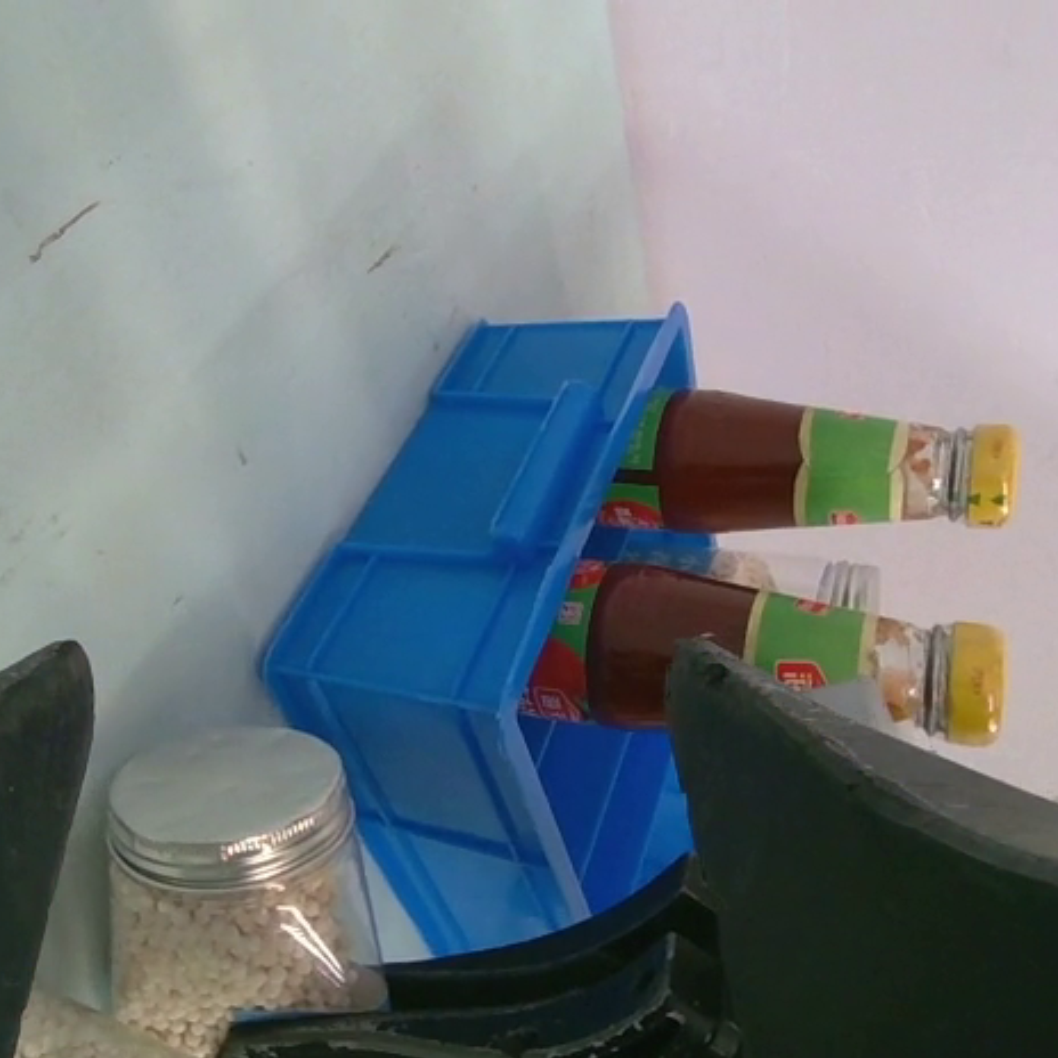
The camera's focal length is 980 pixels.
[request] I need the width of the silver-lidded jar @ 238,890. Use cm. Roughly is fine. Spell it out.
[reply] Six centimetres
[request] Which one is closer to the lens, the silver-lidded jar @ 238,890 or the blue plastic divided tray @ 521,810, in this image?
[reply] The silver-lidded jar
